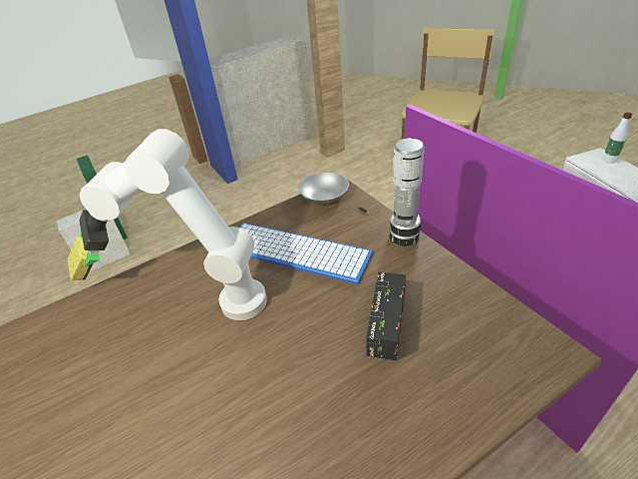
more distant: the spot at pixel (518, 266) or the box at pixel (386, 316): the spot at pixel (518, 266)
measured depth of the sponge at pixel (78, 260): 1.09 metres
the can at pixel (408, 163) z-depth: 1.08 metres
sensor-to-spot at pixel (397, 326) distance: 0.95 metres
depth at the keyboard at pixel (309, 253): 1.23 metres
